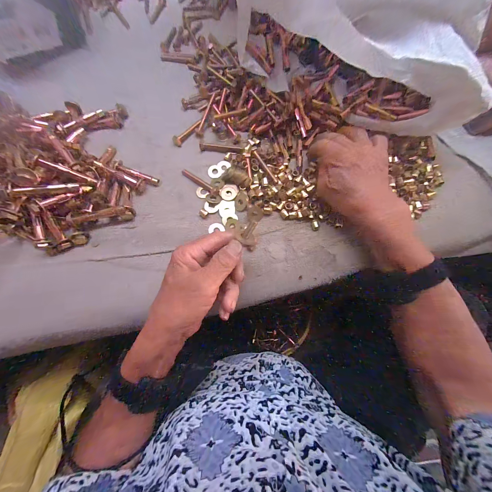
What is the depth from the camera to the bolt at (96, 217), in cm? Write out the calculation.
Edges: (66, 218), (135, 212)
Physical span across the line of sight ~ 8.6 cm
Span in pixels = sqrt((135 - 66)**2 + (218 - 212)**2) = 69 px
Focal length ~ 210 px
Depth = focal length * physical span / span in pixels = 210 * 8.6 / 69 = 26.2 cm
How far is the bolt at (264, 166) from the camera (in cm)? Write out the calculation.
Edges: (252, 149), (277, 183)
Physical span across the line of sight ~ 6.0 cm
Span in pixels = sqrt((277 - 252)**2 + (183 - 149)**2) = 42 px
Depth = focal length * physical span / span in pixels = 210 * 6.0 / 42 = 30.0 cm
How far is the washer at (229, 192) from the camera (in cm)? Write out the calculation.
Edges: (219, 192), (238, 192)
Physical span across the line of sight ~ 2.6 cm
Span in pixels = 238 - 219 = 19 px
Depth = focal length * physical span / span in pixels = 210 * 2.6 / 19 = 28.7 cm
